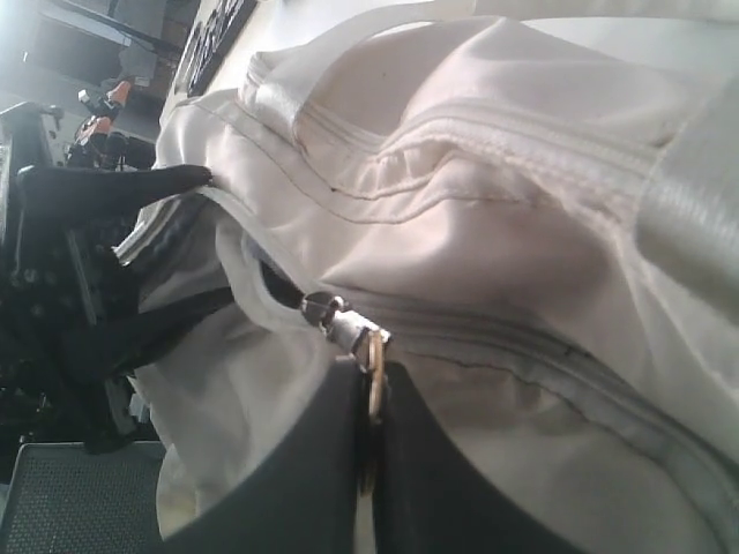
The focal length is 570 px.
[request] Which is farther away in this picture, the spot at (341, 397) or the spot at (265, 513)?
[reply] spot at (341, 397)
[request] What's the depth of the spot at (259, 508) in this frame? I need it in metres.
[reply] 0.067
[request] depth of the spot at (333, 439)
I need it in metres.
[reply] 0.085
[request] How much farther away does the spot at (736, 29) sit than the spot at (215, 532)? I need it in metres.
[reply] 0.163
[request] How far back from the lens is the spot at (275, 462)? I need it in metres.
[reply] 0.078
